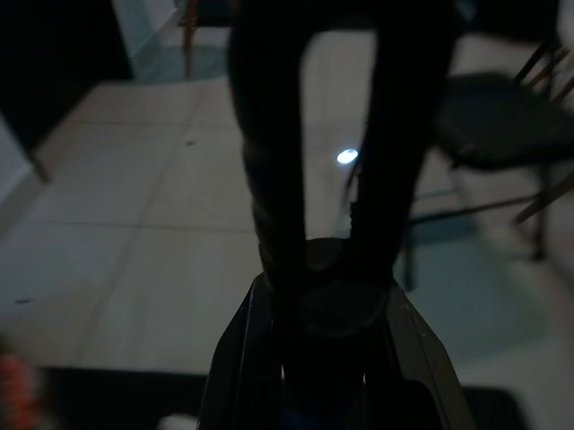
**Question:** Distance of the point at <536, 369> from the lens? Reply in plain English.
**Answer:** About 77.0 centimeters from the camera.

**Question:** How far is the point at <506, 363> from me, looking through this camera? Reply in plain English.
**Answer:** Close to 78.0 centimeters.

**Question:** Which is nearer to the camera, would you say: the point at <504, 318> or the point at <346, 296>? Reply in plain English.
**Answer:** The point at <346, 296> is closer to the camera.

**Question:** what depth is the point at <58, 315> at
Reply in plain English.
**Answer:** That's 83.8 centimeters.

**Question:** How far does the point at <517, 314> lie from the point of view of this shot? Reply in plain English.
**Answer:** The point at <517, 314> sits about 84.0 centimeters away.

